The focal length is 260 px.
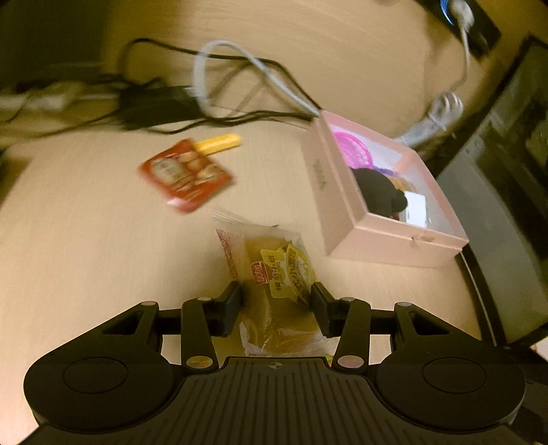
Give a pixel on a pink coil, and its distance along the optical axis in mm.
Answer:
(352, 151), 340 mm

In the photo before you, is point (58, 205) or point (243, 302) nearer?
point (243, 302)

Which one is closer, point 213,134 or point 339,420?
point 339,420

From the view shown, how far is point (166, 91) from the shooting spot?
274 millimetres

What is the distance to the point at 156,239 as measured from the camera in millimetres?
195

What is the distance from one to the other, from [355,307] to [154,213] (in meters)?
0.18

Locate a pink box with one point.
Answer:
(359,233)

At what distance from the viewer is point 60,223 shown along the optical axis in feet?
0.54

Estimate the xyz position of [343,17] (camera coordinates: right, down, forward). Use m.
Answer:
(0.097, -0.297, 0.261)

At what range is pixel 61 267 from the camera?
0.15 meters

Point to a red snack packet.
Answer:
(186, 175)

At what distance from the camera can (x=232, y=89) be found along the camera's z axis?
341mm

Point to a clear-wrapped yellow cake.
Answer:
(277,274)

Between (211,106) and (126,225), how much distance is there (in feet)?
0.79

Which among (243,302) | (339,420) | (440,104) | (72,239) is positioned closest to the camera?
(339,420)

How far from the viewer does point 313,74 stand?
33.5cm

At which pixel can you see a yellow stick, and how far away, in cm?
(219, 144), 27.6 cm

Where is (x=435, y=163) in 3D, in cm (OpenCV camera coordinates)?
(28.8, -11.9, 38.7)

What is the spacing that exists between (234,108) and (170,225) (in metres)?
0.24

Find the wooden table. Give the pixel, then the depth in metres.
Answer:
[85, 240], 0.167 metres

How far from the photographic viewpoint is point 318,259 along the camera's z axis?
243mm

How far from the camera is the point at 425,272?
0.29m

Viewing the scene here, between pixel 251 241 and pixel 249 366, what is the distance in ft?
0.32
